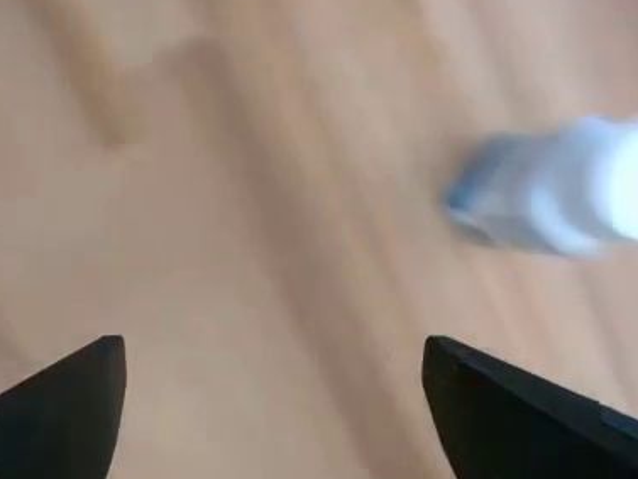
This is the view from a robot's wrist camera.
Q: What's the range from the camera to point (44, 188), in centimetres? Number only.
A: 21.6
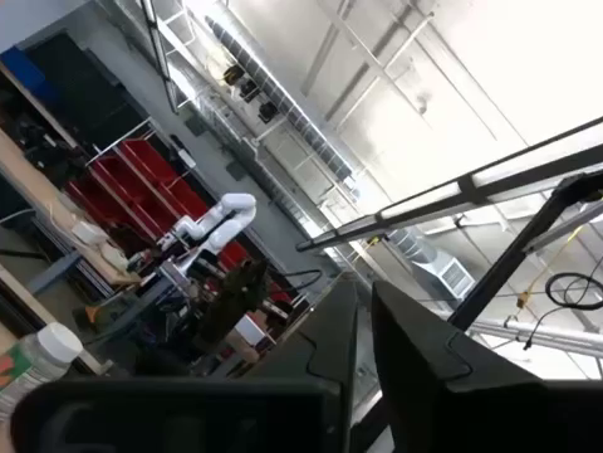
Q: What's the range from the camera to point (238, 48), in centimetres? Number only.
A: 402.6
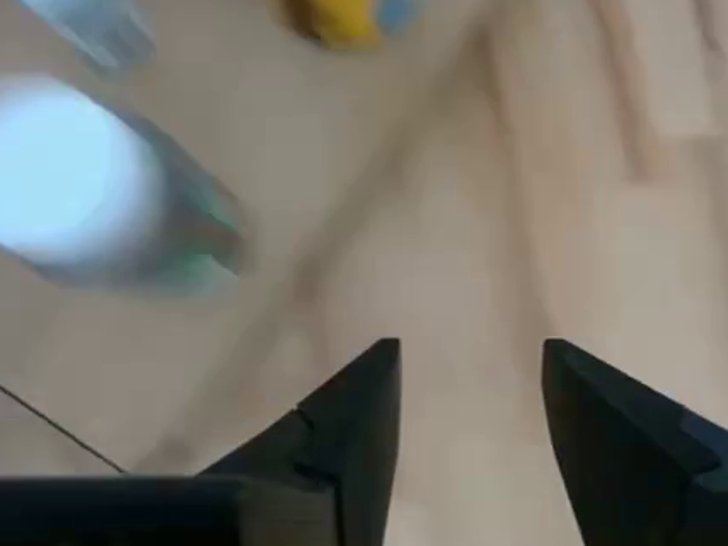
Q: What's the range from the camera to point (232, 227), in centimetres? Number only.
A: 28.0
